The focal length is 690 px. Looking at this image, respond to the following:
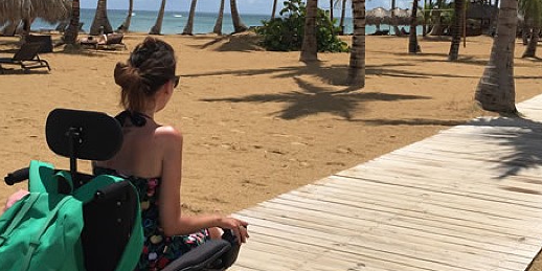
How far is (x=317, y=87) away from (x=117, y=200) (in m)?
12.2

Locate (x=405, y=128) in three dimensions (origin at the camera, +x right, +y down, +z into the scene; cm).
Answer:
(182, -10, 920)

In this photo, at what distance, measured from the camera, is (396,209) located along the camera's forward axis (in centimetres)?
517

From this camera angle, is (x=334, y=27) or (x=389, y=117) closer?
(x=389, y=117)

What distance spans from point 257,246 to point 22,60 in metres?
12.5

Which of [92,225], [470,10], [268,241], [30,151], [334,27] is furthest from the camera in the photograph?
[470,10]

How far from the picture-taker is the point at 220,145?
8.01m

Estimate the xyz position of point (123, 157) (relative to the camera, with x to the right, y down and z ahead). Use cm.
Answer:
(-48, 7, 229)

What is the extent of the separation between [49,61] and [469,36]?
35.2 m

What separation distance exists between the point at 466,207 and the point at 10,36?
100ft

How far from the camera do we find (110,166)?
231cm

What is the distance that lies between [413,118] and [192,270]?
319 inches

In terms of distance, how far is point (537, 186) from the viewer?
19.5 feet

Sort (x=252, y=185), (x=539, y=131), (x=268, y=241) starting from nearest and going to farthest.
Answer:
1. (x=268, y=241)
2. (x=252, y=185)
3. (x=539, y=131)

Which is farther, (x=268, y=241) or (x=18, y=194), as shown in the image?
(x=268, y=241)

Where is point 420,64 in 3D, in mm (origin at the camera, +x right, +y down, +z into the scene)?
(4864, -2319, 22068)

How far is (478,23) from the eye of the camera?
49.2m

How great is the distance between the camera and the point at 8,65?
57.7ft

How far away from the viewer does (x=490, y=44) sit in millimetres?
38786

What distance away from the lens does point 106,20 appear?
123ft

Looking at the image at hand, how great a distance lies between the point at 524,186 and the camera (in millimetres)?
5944

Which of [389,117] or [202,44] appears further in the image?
[202,44]

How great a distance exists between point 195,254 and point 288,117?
7.78 metres
